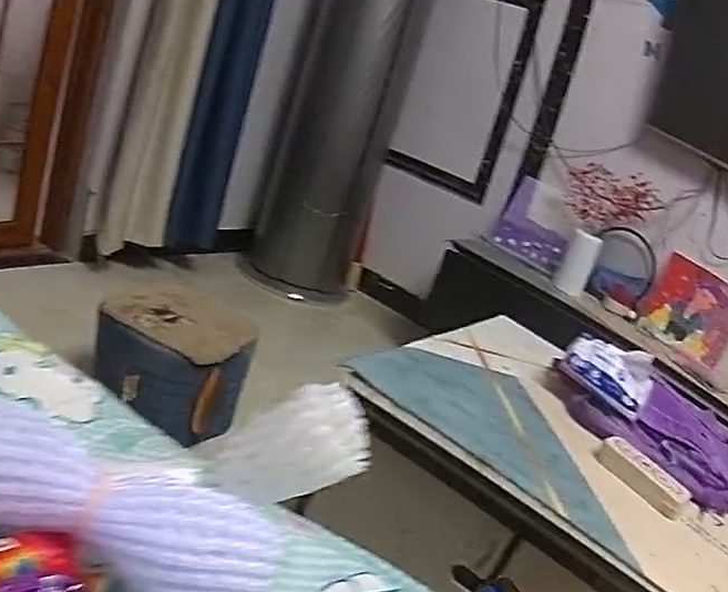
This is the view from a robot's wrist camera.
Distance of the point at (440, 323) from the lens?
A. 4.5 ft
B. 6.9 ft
B
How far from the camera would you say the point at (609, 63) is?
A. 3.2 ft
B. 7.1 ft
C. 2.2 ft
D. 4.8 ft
B
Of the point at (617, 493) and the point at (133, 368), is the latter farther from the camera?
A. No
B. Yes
B
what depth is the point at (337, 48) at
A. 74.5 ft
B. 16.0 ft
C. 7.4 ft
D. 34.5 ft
C
